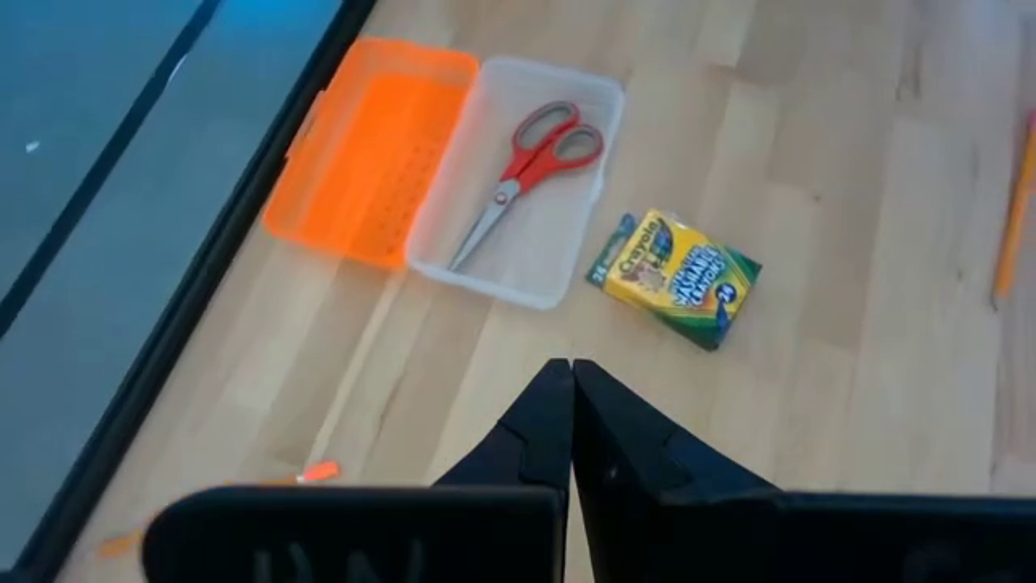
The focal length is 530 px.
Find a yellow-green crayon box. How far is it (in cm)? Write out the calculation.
Position in the image: (664, 268)
Opposite edges: (610, 237), (739, 309)
Apparent size = sqrt((739 - 610)**2 + (309 - 237)**2) = 148 px
Real size ~ 11.9 cm
Depth = focal length * real size / apparent size = 530 * 11.9 / 148 = 42.6 cm
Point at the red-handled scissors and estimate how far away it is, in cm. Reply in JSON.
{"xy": [556, 144], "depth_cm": 47.0}
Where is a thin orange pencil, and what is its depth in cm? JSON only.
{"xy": [326, 470], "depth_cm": 40.2}
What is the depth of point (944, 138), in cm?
45.1
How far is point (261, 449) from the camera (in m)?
0.412
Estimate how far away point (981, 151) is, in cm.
44.4
